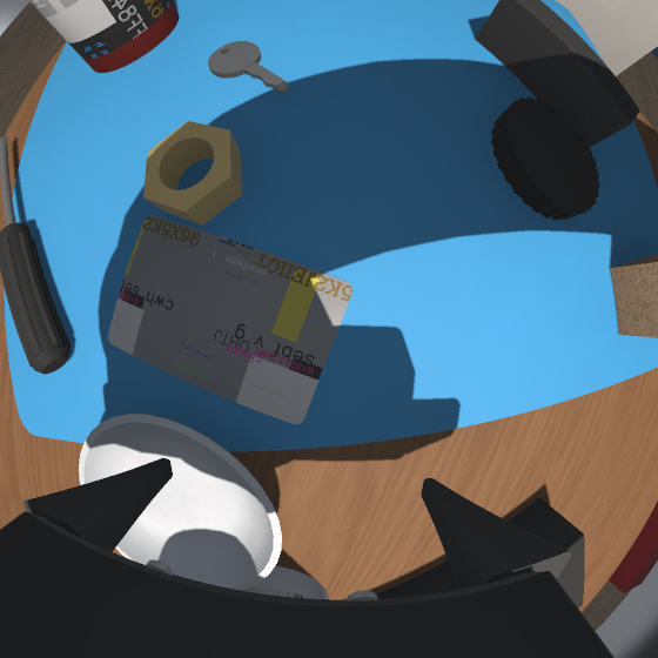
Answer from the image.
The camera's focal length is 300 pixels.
[INFO] camera depth of the key @ (x=242, y=64): 94 millimeters
[INFO] estimated depth of the cap @ (x=545, y=159): 92 millimeters
[INFO] pixel (x=91, y=145) depth value: 96 millimeters
[INFO] the nut @ (x=183, y=155) camera range: 92 millimeters
[INFO] the block @ (x=551, y=78) depth value: 85 millimeters
